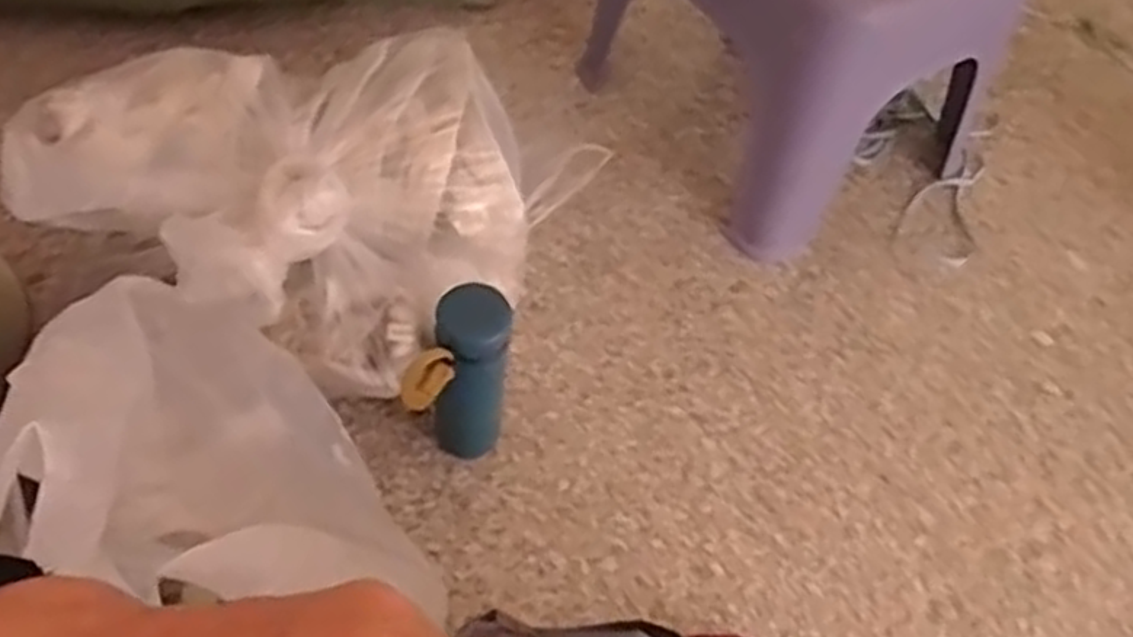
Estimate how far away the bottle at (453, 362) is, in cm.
92.2
